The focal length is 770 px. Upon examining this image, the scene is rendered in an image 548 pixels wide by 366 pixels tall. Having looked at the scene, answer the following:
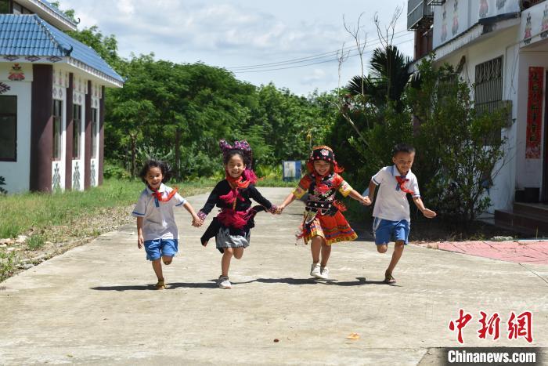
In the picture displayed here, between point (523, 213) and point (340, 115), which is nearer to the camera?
point (523, 213)

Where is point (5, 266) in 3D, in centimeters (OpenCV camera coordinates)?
(-310, 97, 889)

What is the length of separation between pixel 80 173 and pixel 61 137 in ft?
8.75

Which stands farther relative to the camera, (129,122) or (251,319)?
(129,122)

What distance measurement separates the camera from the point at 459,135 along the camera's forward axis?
12.9 metres

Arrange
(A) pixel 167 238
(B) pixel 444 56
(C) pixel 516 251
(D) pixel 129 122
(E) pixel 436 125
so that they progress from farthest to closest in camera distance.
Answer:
(D) pixel 129 122, (B) pixel 444 56, (E) pixel 436 125, (C) pixel 516 251, (A) pixel 167 238

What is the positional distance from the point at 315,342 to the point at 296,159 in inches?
1563

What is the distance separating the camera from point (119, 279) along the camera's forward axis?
8.30 m

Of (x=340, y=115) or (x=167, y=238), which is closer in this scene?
(x=167, y=238)

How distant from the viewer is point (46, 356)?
527 cm

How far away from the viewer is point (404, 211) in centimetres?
835

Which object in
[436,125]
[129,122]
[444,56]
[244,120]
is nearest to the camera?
[436,125]

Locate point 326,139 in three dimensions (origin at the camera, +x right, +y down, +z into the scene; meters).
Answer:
(1.35, -1.12, 19.72)

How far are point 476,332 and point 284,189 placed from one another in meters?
24.7

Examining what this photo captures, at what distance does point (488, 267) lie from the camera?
922 cm

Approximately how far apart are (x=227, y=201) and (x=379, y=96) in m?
11.5

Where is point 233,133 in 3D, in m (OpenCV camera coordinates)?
(-2.03, -2.49, 38.88)

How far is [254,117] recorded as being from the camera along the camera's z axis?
45.8 meters

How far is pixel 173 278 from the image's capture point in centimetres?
845

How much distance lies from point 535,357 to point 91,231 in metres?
8.94

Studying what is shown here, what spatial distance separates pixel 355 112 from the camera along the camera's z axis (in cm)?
1809

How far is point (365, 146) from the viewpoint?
17.3 meters

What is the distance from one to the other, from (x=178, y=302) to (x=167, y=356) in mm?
1806
